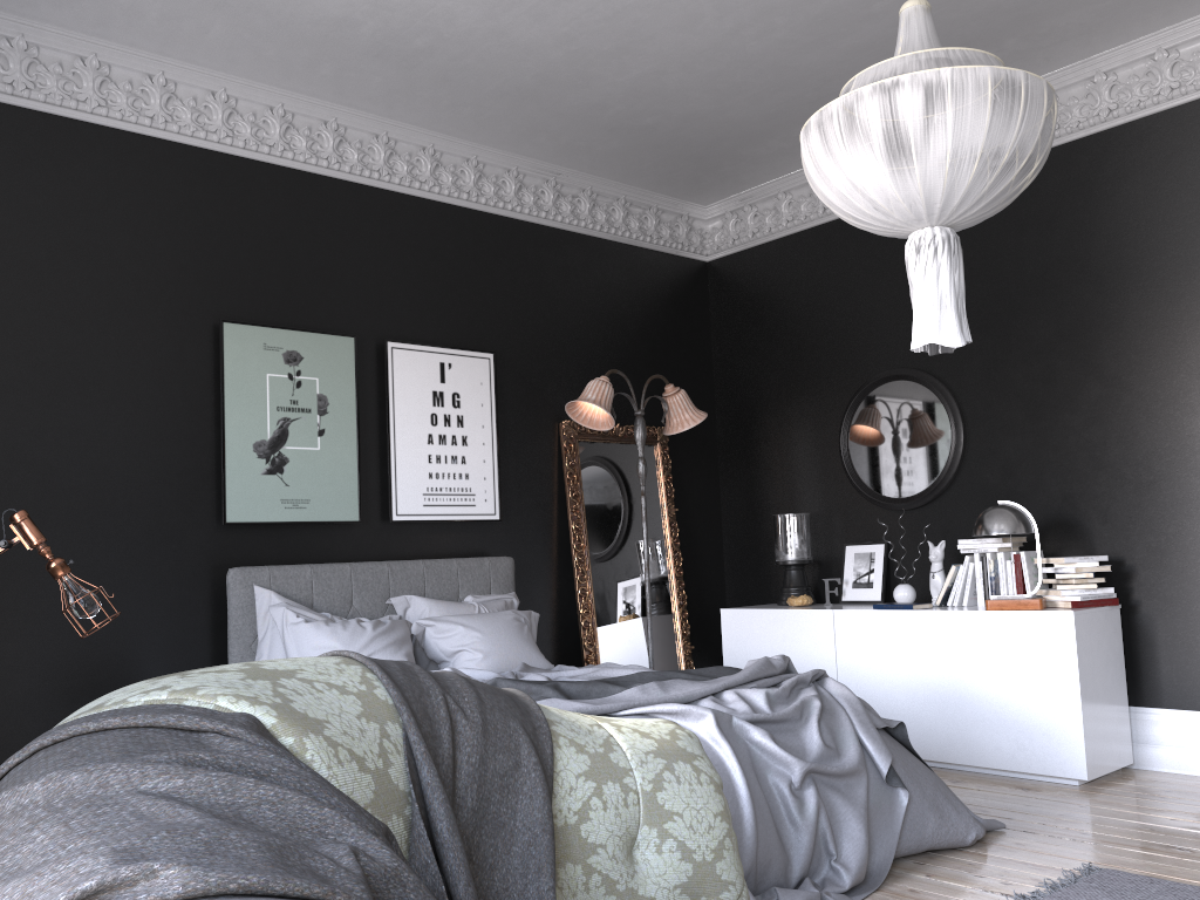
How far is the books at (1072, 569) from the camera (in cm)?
565.7
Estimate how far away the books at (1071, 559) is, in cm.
565.6
